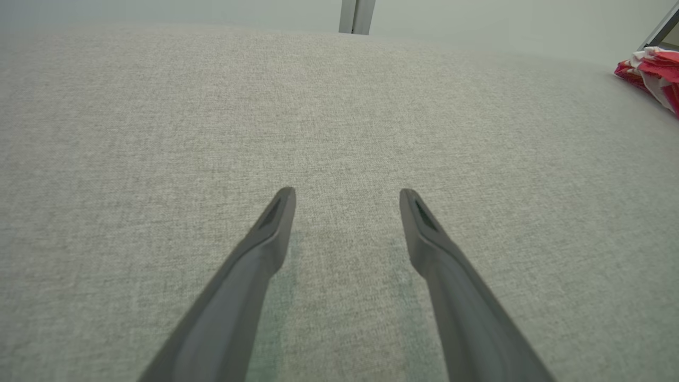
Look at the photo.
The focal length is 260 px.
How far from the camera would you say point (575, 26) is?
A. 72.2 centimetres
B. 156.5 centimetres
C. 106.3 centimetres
A.
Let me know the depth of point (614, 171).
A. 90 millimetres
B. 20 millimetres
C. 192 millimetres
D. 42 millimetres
C.
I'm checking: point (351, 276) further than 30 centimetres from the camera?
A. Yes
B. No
B.
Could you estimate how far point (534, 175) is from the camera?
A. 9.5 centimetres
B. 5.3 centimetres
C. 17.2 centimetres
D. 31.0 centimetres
C.
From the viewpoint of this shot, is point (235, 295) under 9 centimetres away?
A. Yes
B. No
A.
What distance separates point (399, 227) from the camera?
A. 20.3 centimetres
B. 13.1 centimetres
B.
